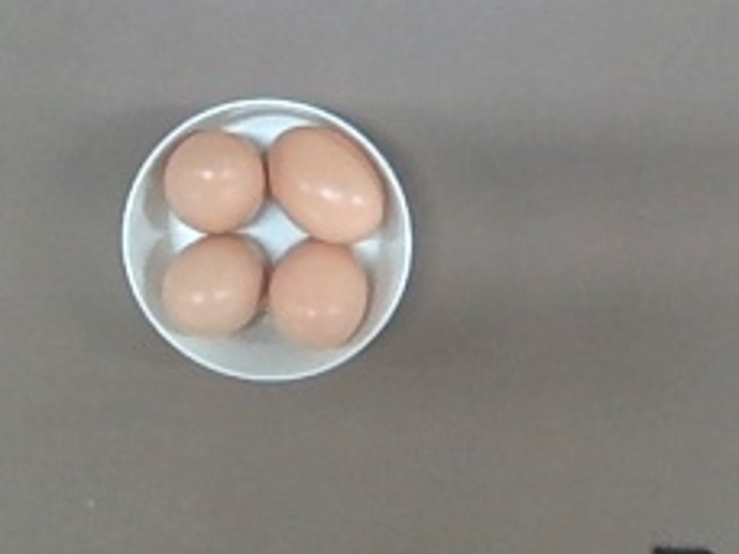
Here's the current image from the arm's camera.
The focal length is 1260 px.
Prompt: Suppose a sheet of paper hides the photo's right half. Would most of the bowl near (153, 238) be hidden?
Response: no

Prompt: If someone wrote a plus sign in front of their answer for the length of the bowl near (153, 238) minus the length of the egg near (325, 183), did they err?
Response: no

